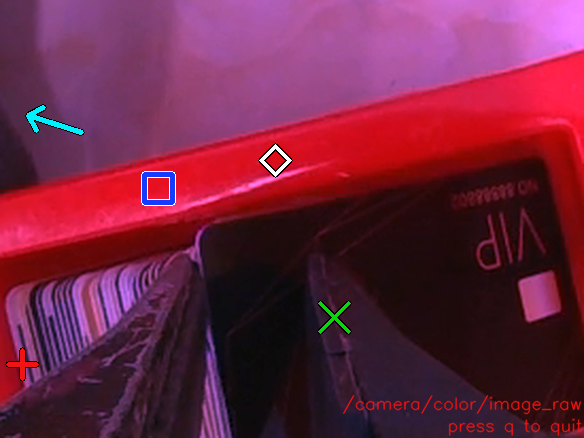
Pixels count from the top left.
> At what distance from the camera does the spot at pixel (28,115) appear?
The range from the camera to the spot at pixel (28,115) is 0.233 m.
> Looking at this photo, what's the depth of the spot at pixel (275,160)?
The distance from the camera to the spot at pixel (275,160) is 0.144 m.
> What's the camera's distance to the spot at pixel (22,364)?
From the lens, the spot at pixel (22,364) is about 0.157 m away.
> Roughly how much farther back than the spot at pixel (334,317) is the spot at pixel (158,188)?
The depth of the spot at pixel (158,188) exceeds that of the spot at pixel (334,317) by 0.031 m.
